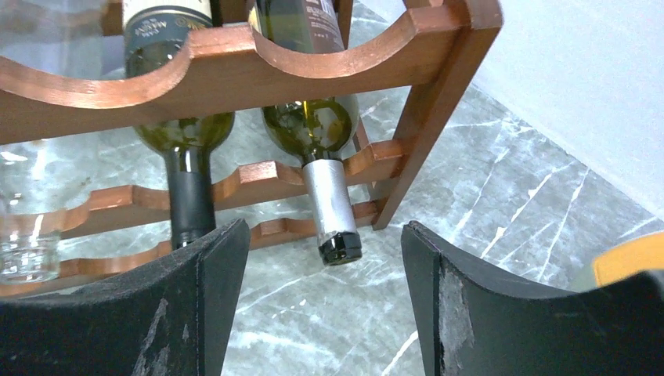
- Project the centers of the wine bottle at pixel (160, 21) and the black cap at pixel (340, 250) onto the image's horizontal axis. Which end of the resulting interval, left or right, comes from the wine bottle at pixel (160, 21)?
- left
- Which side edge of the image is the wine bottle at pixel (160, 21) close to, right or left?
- left
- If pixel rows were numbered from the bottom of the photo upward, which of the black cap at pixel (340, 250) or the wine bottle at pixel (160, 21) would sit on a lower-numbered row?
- the black cap
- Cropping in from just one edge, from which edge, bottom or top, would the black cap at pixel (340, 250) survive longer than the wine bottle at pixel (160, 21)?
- top
